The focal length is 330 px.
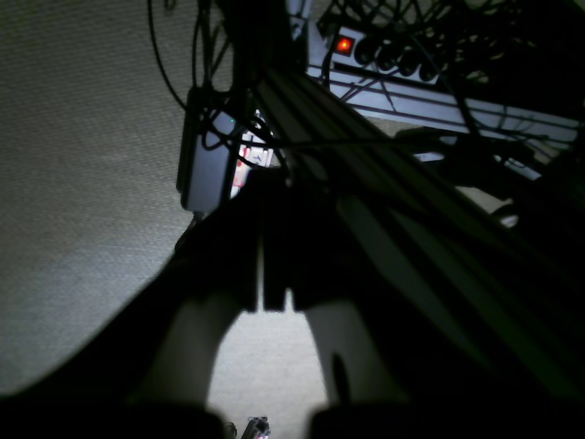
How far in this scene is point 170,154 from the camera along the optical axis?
61.8 centimetres

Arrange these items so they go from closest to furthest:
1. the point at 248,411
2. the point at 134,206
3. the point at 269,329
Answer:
the point at 134,206 < the point at 269,329 < the point at 248,411

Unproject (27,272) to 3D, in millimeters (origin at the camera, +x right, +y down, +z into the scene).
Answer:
(-574, 116, 684)

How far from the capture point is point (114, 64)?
52.0cm

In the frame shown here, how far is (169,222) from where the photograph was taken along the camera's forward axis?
2.292 feet

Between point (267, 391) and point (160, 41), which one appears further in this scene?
point (267, 391)

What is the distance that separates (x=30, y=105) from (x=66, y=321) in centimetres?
52.4

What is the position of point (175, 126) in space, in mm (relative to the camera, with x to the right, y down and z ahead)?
(-212, -168, 592)

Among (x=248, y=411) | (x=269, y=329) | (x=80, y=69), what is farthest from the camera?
(x=248, y=411)

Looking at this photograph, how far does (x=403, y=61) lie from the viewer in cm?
54.1

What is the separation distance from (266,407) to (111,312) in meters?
0.699

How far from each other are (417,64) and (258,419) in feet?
4.113

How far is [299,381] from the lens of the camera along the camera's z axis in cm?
113.9

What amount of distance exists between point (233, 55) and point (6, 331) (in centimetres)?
83.1

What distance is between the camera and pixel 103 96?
539mm

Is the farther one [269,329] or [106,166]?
[269,329]

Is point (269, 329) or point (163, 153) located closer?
point (163, 153)

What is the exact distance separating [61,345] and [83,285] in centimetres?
22.7

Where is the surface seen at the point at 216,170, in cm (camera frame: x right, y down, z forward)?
(-13.6, -8.7, 58.2)

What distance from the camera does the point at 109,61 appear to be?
0.516 m

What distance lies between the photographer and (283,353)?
103.1 centimetres

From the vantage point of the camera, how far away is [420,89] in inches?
22.38

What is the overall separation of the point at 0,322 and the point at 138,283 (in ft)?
1.112
